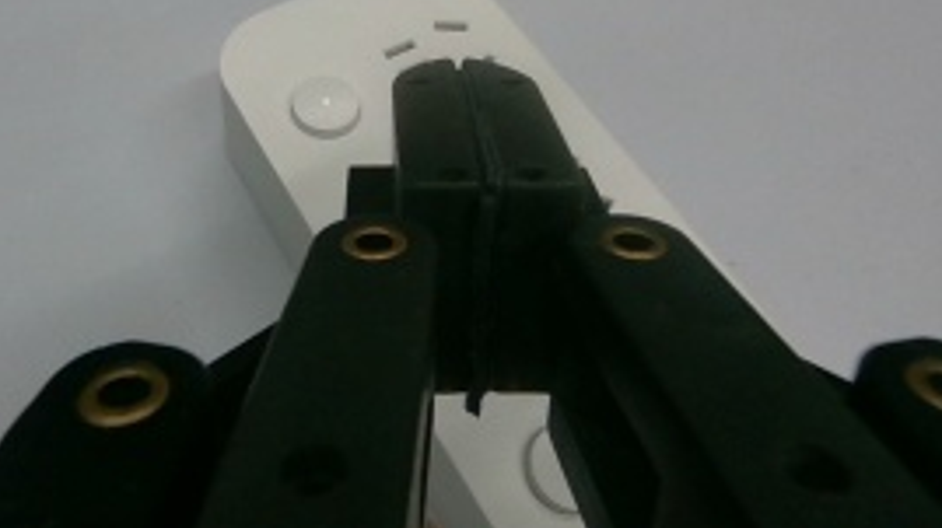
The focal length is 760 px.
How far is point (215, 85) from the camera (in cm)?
20.2
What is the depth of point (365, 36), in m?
0.175
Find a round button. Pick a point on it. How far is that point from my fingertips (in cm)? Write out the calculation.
Where the fingertips would meet: at (436, 128), depth ≈ 10.8 cm
Round button: at (327, 106), depth ≈ 16.2 cm
Forward = object depth − fingertip depth = 16.2 − 10.8 = 5.4 cm
Right of the fingertips ≈ -2.1 cm
Down from the fingertips ≈ -0.7 cm
Distance = √(forward² + right² + down²) = √(5.4² + (-2.1)² + (-0.7)²) = 5.8 cm
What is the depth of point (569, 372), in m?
0.080
